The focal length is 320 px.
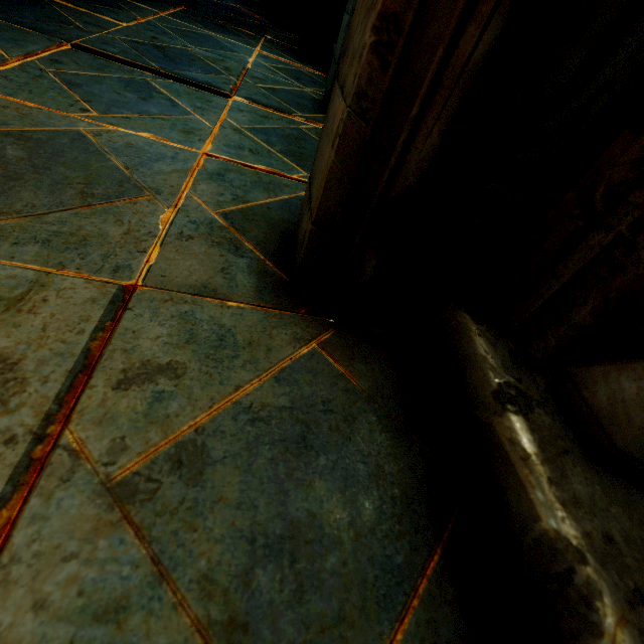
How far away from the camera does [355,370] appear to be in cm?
103

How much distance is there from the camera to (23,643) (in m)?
0.49

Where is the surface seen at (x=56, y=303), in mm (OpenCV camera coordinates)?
(-722, -51, 877)

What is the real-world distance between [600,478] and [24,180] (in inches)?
76.4

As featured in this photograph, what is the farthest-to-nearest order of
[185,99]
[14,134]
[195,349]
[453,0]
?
1. [185,99]
2. [14,134]
3. [195,349]
4. [453,0]

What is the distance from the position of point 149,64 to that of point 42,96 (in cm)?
104

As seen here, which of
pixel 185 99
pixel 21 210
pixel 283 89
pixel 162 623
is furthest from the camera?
pixel 283 89

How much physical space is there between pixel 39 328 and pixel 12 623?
600mm

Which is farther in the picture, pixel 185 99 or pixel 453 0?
pixel 185 99

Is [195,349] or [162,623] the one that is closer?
[162,623]

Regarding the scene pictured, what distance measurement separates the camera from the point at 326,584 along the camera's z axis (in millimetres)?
646

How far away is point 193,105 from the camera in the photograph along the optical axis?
2191 mm

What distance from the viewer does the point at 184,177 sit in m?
1.53

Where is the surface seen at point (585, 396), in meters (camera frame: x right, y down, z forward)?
(0.58, 0.17, 0.71)

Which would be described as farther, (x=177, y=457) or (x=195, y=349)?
(x=195, y=349)

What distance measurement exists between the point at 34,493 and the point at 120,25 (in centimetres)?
398

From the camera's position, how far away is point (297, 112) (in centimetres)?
270

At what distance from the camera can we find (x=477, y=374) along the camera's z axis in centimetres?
79

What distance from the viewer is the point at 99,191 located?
127 centimetres

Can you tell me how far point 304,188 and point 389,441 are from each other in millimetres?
1479

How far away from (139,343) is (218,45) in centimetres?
410

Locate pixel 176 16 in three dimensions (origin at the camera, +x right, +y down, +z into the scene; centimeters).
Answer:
(-177, -372, 392)

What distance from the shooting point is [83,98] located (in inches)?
70.1
